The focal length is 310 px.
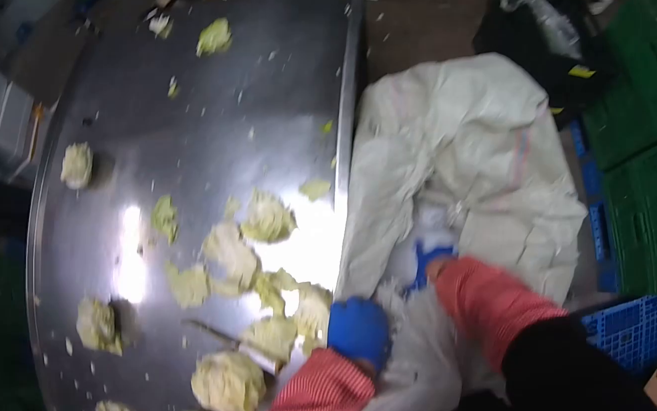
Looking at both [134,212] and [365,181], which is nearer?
[365,181]

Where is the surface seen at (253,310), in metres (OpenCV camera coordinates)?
(-0.135, 0.178, 0.499)

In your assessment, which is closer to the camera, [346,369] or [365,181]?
[346,369]

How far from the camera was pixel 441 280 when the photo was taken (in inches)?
17.49

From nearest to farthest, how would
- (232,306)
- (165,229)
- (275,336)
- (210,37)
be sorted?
(275,336) → (232,306) → (165,229) → (210,37)

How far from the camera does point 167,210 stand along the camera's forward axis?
55.9 centimetres

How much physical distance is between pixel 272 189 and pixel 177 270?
24.4 centimetres

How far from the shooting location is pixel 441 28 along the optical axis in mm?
1421

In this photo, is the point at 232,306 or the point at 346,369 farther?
the point at 232,306

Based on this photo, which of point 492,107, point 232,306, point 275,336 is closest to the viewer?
point 492,107

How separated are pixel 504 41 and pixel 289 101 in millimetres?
931

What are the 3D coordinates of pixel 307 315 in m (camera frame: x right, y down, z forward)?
(-0.039, 0.175, 0.470)

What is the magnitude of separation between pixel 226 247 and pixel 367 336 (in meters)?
0.29

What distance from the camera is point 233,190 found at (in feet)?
1.79

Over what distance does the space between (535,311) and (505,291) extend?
5.8 centimetres

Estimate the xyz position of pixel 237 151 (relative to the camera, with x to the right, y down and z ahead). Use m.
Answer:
(-0.177, -0.100, 0.563)

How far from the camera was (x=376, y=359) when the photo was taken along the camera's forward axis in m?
0.35

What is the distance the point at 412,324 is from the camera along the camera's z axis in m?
0.41

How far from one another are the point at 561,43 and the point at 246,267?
124.7 cm

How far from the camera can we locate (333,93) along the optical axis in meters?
0.56

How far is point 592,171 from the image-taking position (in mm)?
975

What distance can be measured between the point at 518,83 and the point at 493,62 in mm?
76

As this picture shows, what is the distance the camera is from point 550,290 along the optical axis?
40.1 centimetres
